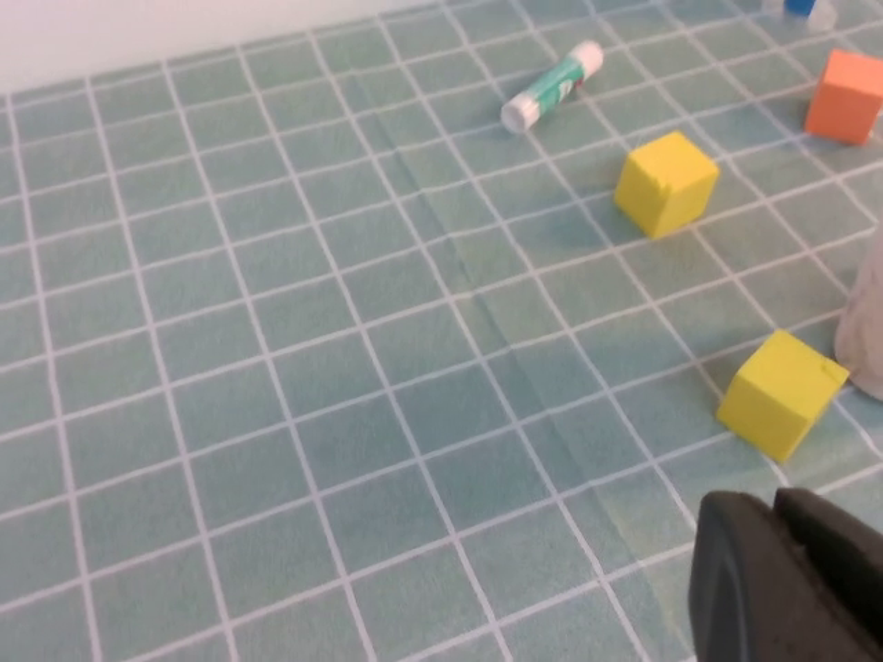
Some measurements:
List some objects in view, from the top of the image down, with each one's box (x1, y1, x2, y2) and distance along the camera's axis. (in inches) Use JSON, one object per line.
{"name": "green and white tube", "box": [501, 41, 603, 134], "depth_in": 20.0}
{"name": "orange cube", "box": [804, 50, 883, 145], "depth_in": 19.6}
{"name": "yellow cube", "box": [614, 131, 720, 239], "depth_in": 17.3}
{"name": "yellow cube", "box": [717, 330, 849, 462], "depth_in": 14.0}

